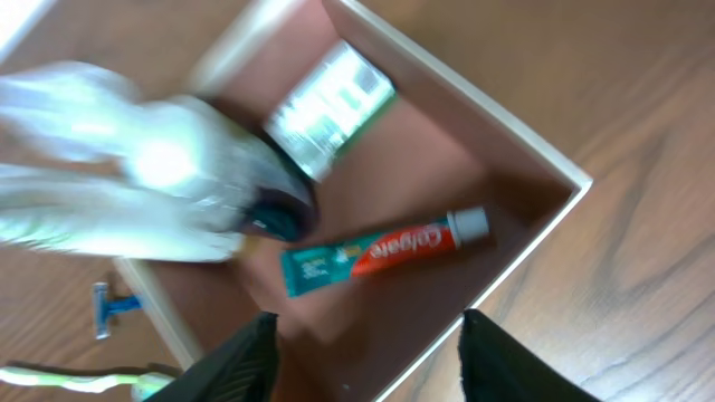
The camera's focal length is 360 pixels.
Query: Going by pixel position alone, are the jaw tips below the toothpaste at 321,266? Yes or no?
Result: Yes.
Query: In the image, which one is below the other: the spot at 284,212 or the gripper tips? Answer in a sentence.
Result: The gripper tips appear below the spot at 284,212 in the image.
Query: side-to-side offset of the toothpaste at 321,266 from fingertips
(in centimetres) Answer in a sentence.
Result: The lateral move that lines the hand up with the toothpaste at 321,266 is 2.6 cm left.
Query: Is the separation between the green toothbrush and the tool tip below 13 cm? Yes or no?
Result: no
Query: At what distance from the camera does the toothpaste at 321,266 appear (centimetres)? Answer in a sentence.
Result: The toothpaste at 321,266 lies at roughly 24.9 cm from the camera.
